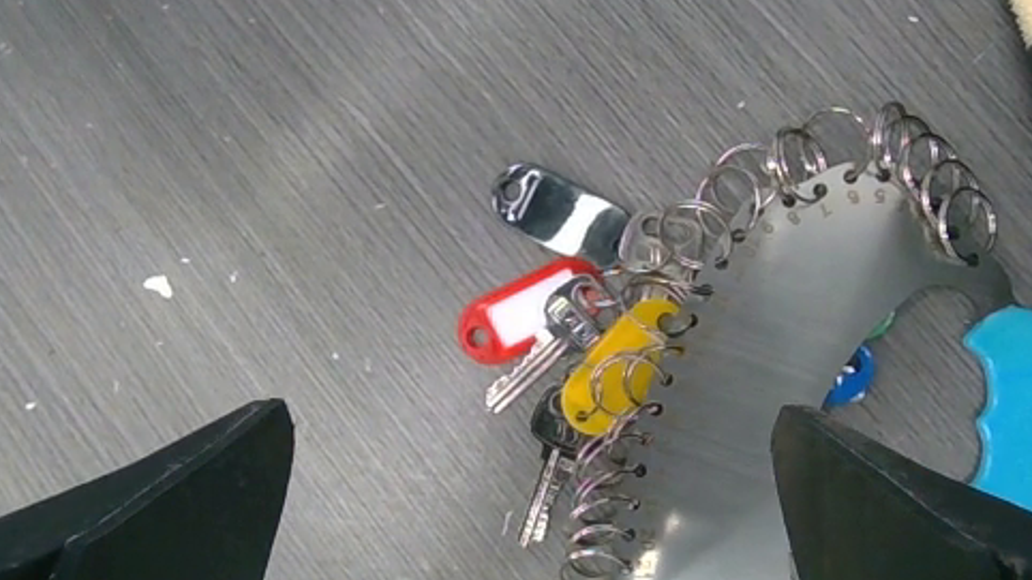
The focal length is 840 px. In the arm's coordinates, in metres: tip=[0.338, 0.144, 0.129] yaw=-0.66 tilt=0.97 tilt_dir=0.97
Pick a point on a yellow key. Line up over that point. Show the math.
Yellow key: at (621, 386)
Where the gripper would land: (570, 414)
Error right in the picture ~ 0.016 m
Error up in the picture ~ 0.009 m
Picture right, in the arm's axes = (cos(yaw), sin(yaw)) = (cos(-0.66), sin(-0.66)) = (0.790, -0.613)
Picture up, in the arm's axes = (-sin(yaw), cos(yaw)) = (0.613, 0.790)
Move = error right * picture right + error up * picture up = 0.016 * (0.790, -0.613) + 0.009 * (0.613, 0.790) = (0.018, -0.003) m
Target = tip + move = (0.338, 0.144) + (0.018, -0.003) = (0.356, 0.141) m
Distance to move = sqrt(0.018**2 + (-0.003)**2) = 0.018 m
Already lined up (within 0.02 m)? 0.018 < 0.02, so yes
